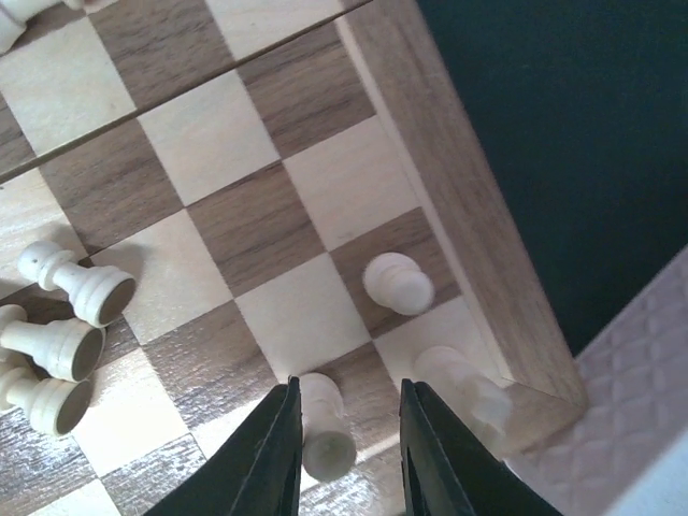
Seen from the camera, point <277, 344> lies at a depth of 12 cm.
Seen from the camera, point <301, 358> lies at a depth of 13 cm.
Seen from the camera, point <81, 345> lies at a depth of 11 cm.
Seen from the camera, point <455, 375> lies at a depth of 11 cm.
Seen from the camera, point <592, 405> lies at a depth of 13 cm.
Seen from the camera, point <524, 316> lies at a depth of 13 cm.
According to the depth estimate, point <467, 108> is 15 cm from the camera.
